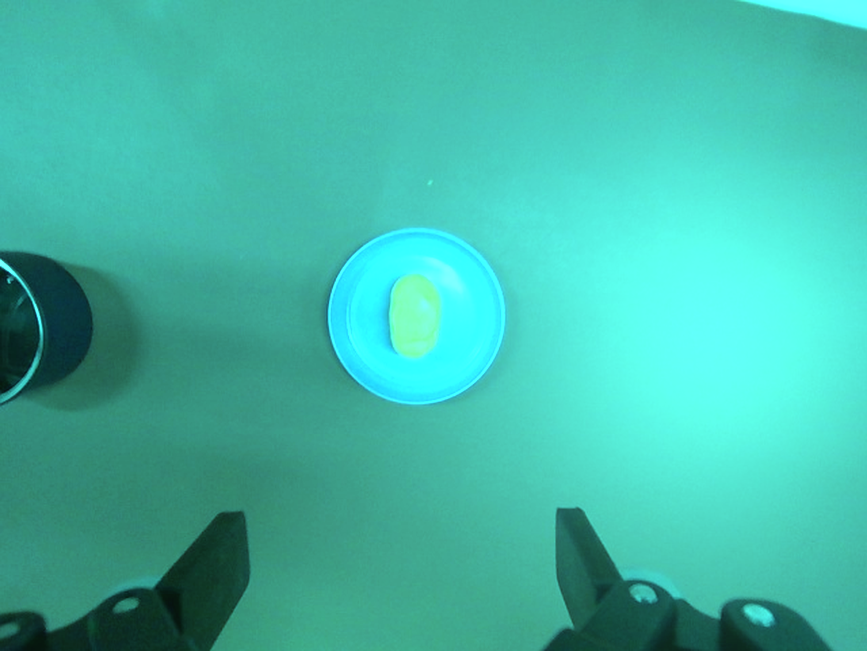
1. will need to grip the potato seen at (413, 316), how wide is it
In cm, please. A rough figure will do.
about 5 centimetres
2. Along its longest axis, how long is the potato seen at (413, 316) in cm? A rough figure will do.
about 9 centimetres
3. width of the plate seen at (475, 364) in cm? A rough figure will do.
about 20 centimetres
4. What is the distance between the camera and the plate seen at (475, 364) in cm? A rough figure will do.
about 60 centimetres
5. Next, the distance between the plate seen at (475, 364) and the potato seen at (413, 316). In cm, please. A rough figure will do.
about 10 centimetres
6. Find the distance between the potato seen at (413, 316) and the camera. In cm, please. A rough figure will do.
about 55 centimetres
